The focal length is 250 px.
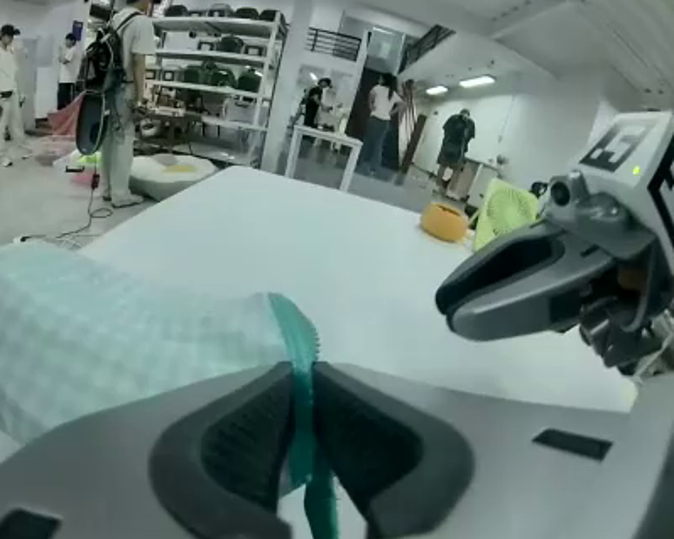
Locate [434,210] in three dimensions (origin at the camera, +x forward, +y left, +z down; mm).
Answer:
(497, -199, -115)

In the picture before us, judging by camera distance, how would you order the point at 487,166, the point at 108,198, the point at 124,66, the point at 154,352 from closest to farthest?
1. the point at 154,352
2. the point at 124,66
3. the point at 108,198
4. the point at 487,166

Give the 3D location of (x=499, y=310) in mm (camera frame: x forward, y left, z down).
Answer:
(144, -97, 25)

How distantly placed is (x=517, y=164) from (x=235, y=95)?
4.192 m

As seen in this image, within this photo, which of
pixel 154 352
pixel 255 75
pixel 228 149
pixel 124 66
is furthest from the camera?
pixel 228 149

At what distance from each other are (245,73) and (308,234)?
3.121m

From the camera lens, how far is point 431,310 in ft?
0.923

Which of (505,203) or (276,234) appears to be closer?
(276,234)

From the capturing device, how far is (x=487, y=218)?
0.490 m

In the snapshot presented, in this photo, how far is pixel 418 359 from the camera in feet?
0.698

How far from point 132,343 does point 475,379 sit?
10.61 inches

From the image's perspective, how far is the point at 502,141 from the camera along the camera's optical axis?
379.8 cm

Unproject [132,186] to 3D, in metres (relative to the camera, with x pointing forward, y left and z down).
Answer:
(1.615, 1.662, -0.656)

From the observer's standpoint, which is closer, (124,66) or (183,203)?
(183,203)

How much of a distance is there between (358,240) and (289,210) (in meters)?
0.126

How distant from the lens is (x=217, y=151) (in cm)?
288.8

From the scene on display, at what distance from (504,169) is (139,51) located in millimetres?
4844

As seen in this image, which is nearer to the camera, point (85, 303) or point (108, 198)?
point (85, 303)

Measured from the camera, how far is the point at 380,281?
0.996 ft

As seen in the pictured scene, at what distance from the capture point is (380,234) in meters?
0.436

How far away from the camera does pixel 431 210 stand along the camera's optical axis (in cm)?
50.4

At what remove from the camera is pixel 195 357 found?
0.152 meters

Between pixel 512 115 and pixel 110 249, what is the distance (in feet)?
17.685
